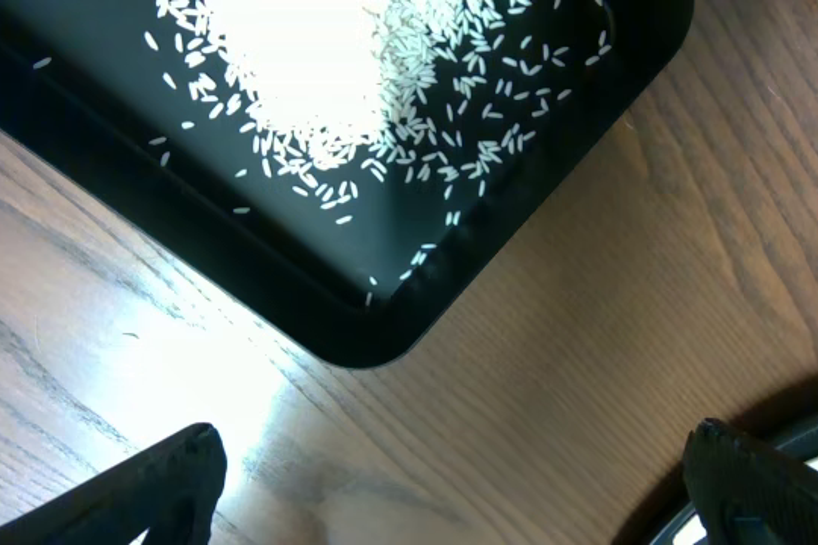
In the image from the wrist camera, what shift lines the gripper up on the shallow black tray @ <64, 111>, in cm? Round it. left 14; up 5
how much further forward from the gripper tips to the shallow black tray @ <64, 111>
(in cm) Round it. Digits only. 11
